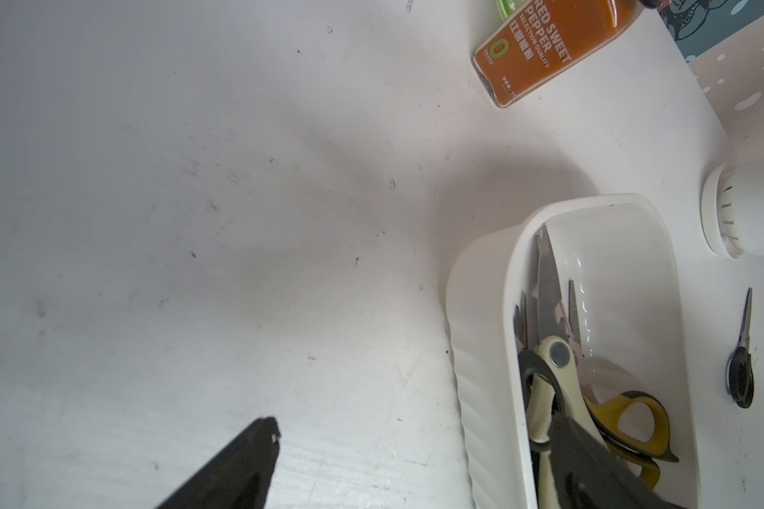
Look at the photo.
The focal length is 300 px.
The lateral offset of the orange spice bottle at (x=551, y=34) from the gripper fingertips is 0.08 meters right.
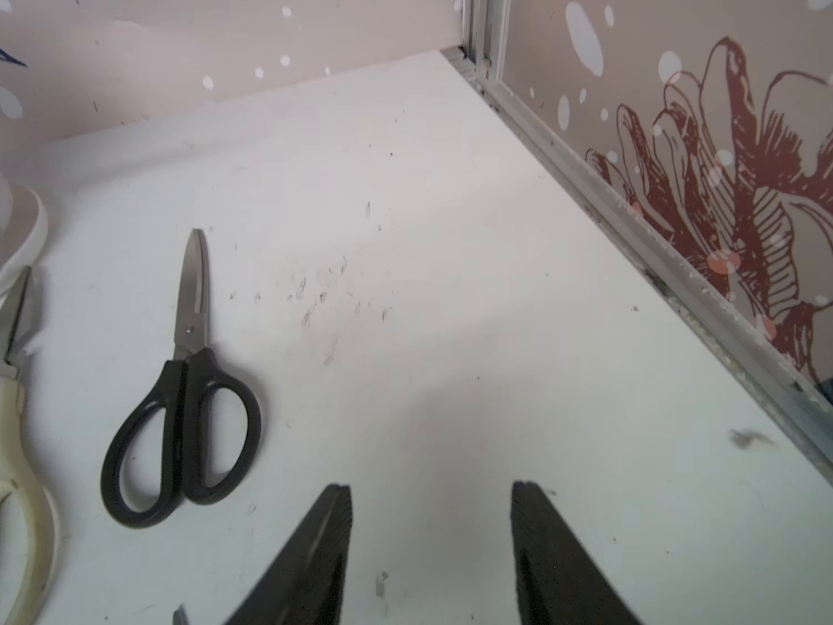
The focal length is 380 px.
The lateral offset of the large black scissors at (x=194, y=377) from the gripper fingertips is 0.12 meters left.
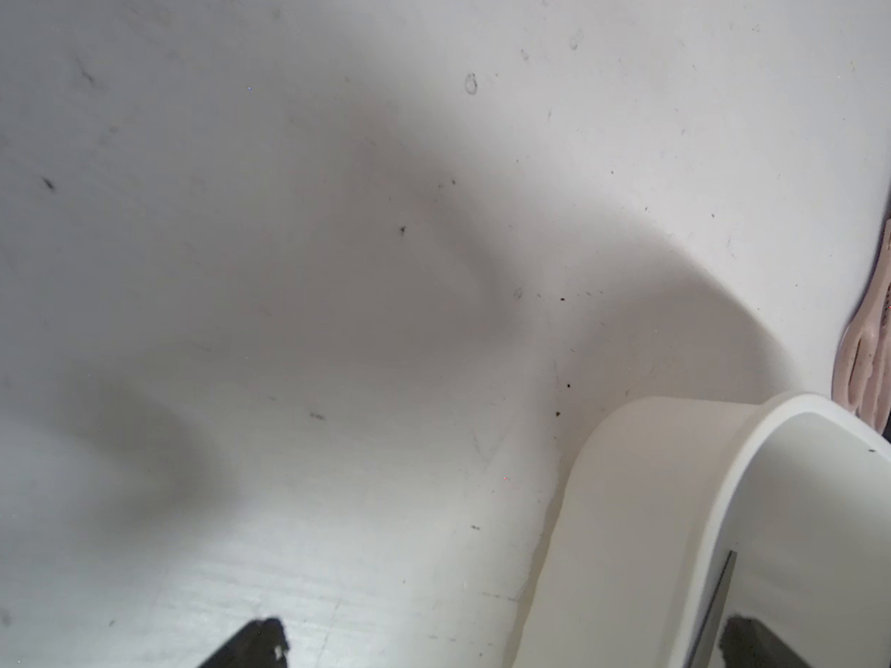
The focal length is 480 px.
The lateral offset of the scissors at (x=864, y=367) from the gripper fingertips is 0.23 meters right.
